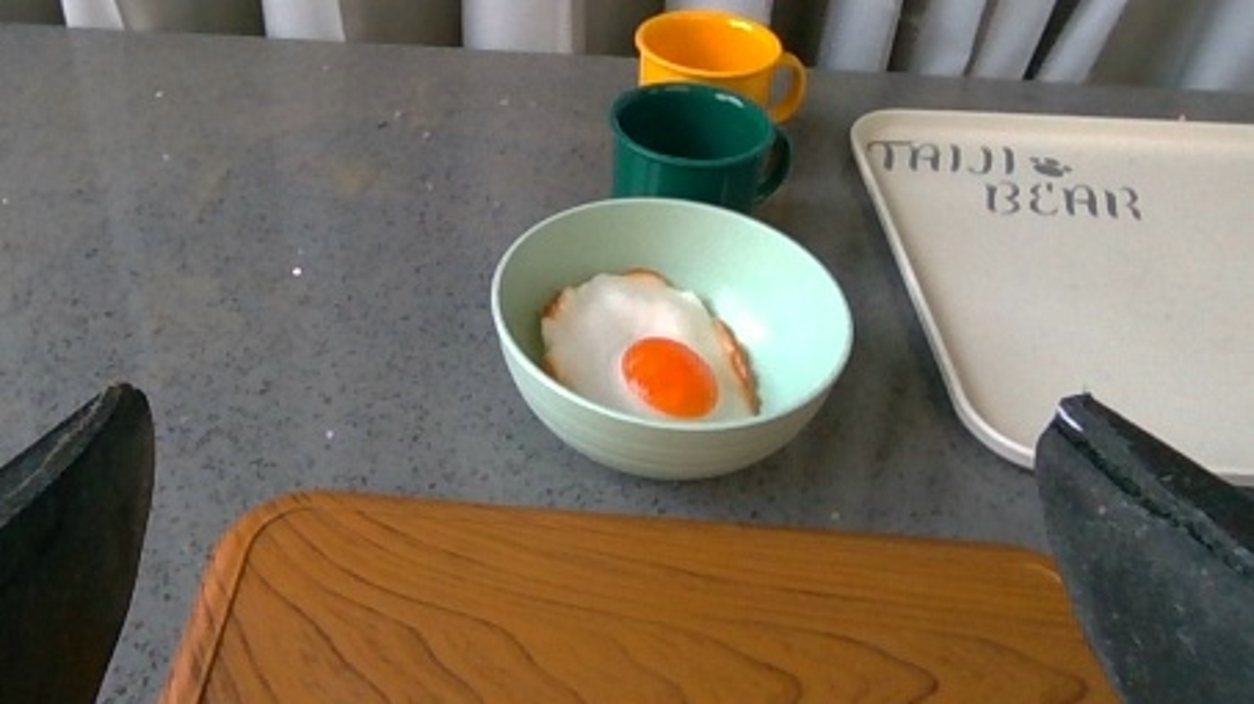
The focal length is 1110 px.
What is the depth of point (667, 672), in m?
0.327
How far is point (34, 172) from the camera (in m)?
0.586
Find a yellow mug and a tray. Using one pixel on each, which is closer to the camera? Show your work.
Yellow mug: at (725, 51), depth ≈ 60.9 cm
Tray: at (1172, 271), depth ≈ 51.5 cm
Comparison: 51.5 < 60.9
Closer: tray
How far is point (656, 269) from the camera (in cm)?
46.8
